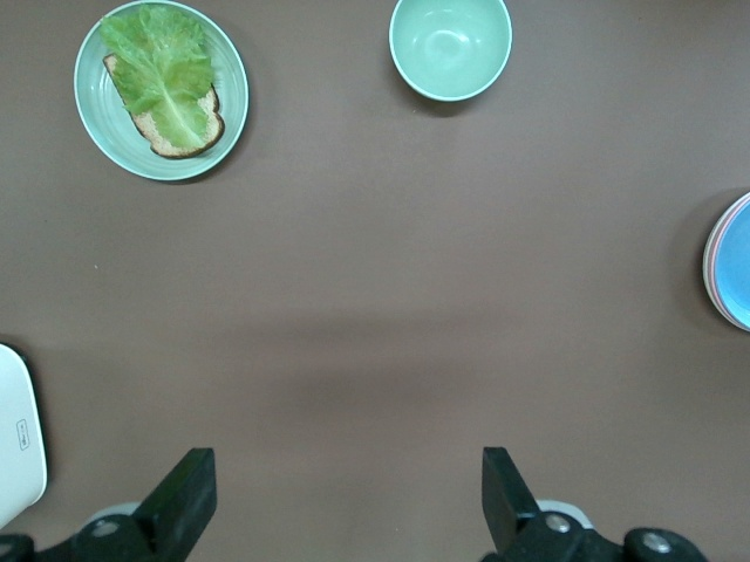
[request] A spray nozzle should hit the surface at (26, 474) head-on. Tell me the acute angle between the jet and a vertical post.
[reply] 88 deg
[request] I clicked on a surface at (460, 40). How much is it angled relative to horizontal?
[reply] 12 deg
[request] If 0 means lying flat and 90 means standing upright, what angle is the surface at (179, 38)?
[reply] 17 deg
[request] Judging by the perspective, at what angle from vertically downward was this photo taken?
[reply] 8 deg
